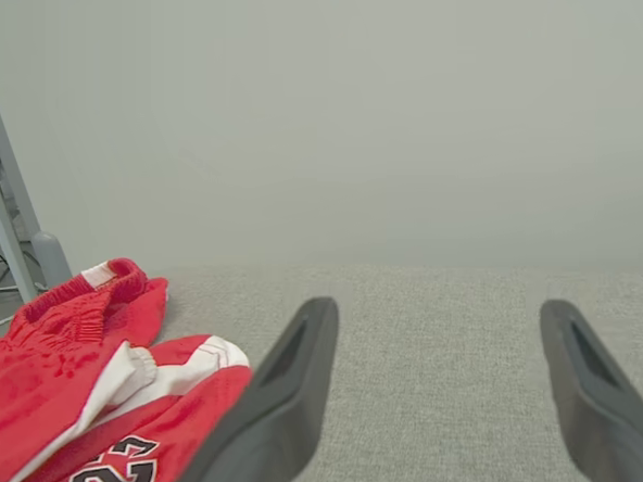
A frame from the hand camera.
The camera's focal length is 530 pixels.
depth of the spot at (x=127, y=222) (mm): 871
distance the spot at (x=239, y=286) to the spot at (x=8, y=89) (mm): 573
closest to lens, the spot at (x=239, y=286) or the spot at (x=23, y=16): spot at (x=239, y=286)
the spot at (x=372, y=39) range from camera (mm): 642
